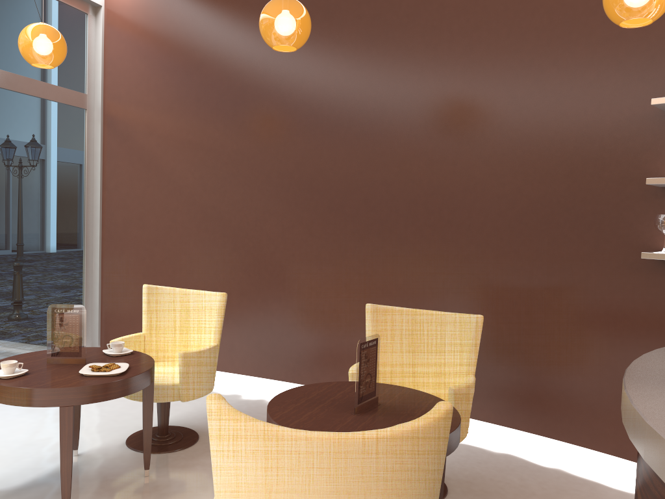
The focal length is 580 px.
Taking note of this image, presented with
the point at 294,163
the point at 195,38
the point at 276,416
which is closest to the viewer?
the point at 276,416

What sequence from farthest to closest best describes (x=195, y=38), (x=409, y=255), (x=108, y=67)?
(x=108, y=67) > (x=195, y=38) > (x=409, y=255)

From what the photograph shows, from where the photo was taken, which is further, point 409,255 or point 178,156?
point 178,156

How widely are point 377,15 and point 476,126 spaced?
123cm

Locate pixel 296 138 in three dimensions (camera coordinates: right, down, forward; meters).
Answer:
(-0.31, -0.94, 4.89)

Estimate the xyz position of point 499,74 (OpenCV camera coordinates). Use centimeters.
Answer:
(118, -123, 406)

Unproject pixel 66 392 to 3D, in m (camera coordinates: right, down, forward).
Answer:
(-1.29, 0.69, 2.80)

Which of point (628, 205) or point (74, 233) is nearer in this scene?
point (628, 205)

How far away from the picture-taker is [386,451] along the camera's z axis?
4.99ft

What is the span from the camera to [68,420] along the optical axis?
2.81 metres

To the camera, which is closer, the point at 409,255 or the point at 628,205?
the point at 628,205

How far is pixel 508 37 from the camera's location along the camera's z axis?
402 centimetres

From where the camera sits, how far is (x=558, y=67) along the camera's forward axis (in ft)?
12.6

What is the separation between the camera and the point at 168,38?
5.34m

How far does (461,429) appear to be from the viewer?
3.10 meters

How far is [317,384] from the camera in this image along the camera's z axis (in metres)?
2.98

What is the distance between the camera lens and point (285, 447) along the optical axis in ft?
4.95

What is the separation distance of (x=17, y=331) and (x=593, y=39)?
16.3 ft

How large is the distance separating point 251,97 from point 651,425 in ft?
14.3

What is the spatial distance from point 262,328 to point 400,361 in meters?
1.81

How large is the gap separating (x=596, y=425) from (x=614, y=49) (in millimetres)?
2392

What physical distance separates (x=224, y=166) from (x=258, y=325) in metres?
1.45

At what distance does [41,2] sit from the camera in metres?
4.99
